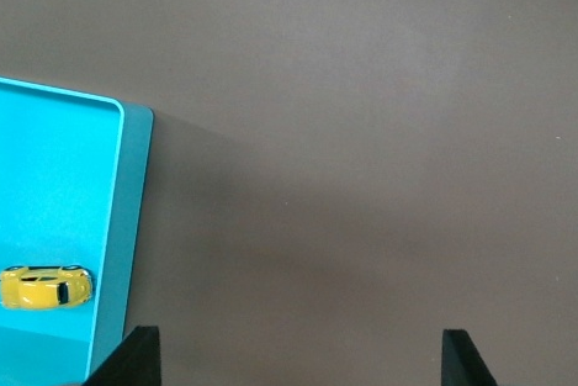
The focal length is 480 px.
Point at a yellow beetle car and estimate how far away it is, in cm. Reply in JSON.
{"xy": [46, 286], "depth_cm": 54.2}
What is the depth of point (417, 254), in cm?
57.6
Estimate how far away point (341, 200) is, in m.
0.569
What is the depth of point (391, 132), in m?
0.559
